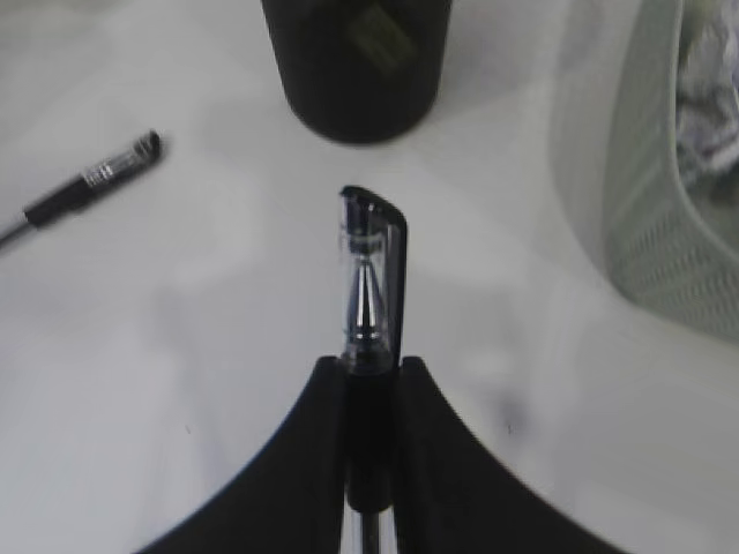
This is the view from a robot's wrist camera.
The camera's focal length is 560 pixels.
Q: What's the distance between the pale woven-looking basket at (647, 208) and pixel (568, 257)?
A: Around 7.1 cm.
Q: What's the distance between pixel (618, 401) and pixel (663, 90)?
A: Around 12.8 cm.
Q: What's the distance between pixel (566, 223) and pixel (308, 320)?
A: Around 12.7 cm.
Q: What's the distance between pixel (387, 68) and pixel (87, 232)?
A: Around 15.7 cm.
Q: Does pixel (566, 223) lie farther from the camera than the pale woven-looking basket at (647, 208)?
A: Yes.
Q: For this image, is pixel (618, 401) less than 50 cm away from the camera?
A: Yes.
